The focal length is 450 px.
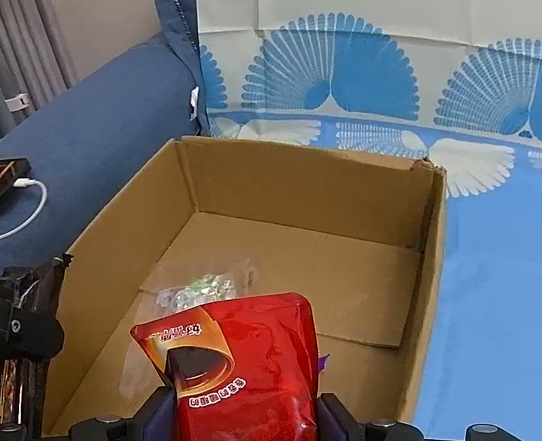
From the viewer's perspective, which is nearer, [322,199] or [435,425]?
[435,425]

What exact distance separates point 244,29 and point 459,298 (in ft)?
1.577

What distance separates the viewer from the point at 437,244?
1.036ft

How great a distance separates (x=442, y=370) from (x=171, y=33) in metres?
0.614

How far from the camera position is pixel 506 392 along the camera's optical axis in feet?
1.116

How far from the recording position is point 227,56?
675mm

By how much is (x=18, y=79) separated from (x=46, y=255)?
671 millimetres

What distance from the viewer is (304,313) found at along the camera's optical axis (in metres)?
0.161

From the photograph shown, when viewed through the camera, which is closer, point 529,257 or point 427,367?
point 427,367

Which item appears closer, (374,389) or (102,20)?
(374,389)

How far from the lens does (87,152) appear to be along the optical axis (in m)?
0.494

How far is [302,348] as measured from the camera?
0.484ft

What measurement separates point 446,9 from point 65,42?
871mm

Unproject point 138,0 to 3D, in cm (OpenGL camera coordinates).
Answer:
(-27.6, 48.5, -89.0)

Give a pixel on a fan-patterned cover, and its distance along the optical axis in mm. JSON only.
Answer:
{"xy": [466, 83], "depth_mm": 596}

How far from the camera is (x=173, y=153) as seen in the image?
48.1 centimetres

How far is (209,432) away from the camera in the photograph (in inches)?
4.72

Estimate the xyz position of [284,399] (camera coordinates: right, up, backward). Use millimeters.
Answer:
(4, -53, -129)
